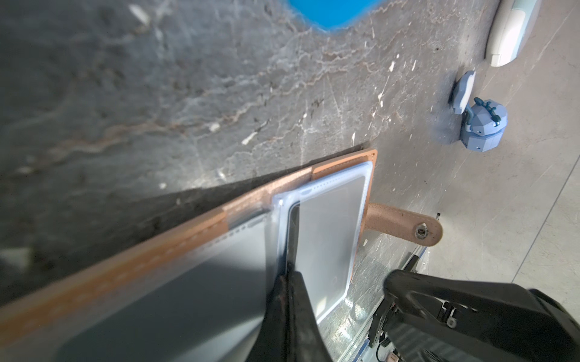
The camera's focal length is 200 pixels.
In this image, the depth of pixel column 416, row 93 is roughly 161 mm.
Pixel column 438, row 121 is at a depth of 243 mm.
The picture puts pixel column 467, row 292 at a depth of 115 mm.
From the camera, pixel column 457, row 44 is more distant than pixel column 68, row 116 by 170 mm.
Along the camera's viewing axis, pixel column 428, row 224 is 133 mm out.
